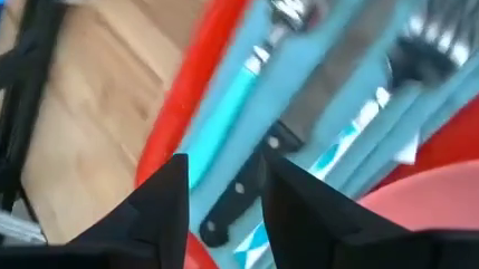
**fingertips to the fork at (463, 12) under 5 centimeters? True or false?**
False.

